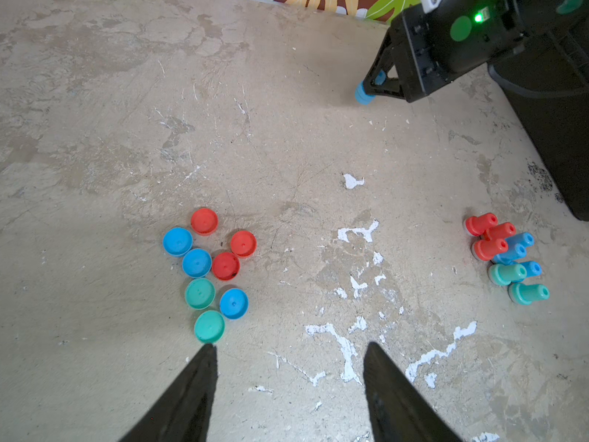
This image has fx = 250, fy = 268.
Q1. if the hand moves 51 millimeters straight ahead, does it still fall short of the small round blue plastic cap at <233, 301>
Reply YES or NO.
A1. YES

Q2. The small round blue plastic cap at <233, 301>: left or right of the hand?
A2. Confirmed: left.

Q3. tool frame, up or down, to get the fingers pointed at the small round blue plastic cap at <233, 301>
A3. It's down.

